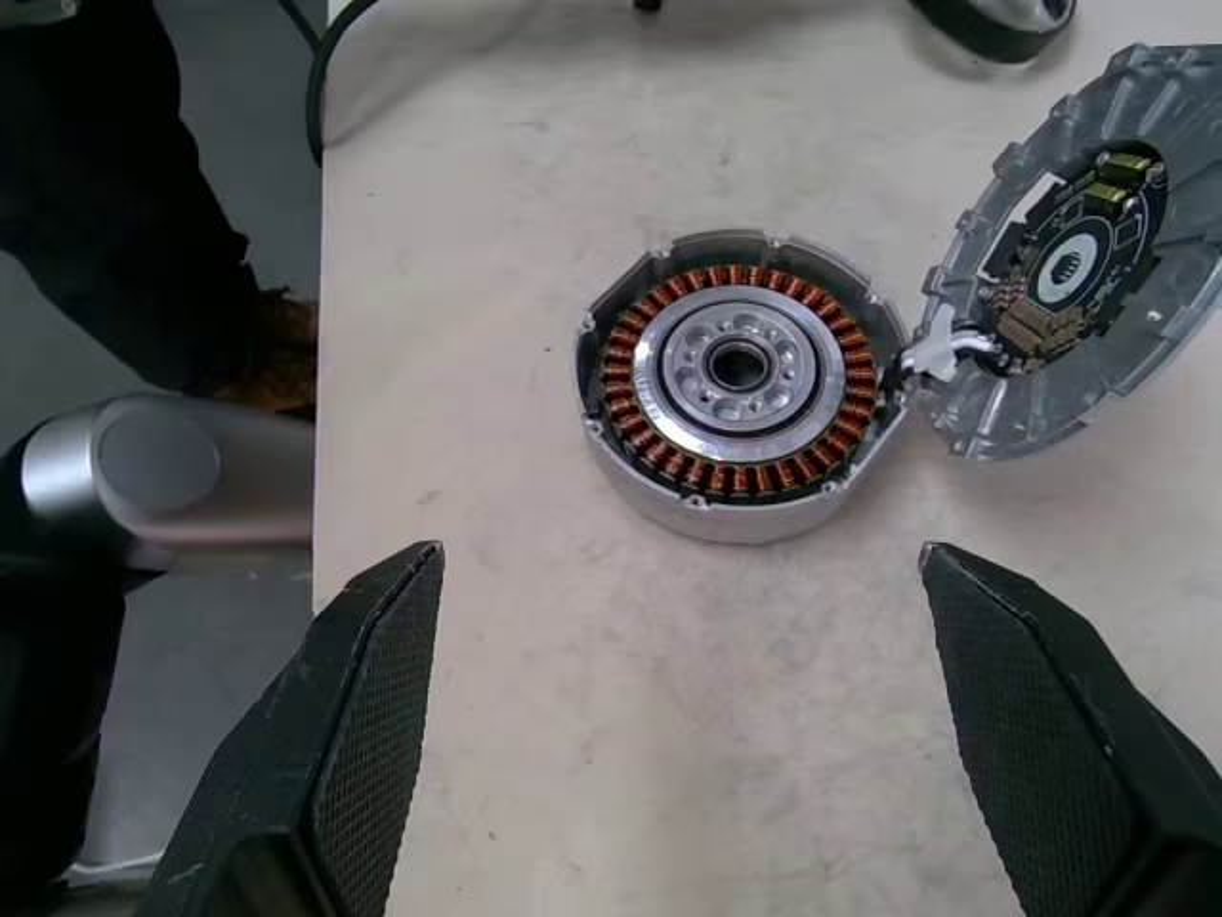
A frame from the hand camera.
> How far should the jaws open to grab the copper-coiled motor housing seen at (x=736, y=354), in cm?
8.3 cm
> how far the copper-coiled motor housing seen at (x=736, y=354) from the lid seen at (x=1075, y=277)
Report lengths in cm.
8.4 cm
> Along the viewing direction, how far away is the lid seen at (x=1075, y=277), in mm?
157 mm
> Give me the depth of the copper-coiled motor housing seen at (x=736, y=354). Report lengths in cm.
21.4 cm
